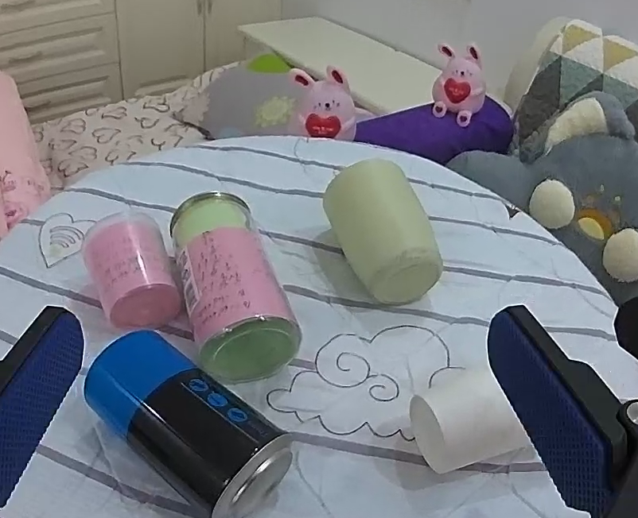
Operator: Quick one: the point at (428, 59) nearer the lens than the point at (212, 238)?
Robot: Nope
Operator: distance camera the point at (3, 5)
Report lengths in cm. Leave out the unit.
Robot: 136.0
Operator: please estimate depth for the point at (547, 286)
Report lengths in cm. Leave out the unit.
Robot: 40.7
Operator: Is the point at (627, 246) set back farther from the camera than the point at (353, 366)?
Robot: Yep
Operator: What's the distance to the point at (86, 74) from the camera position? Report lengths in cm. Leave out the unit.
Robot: 173.8
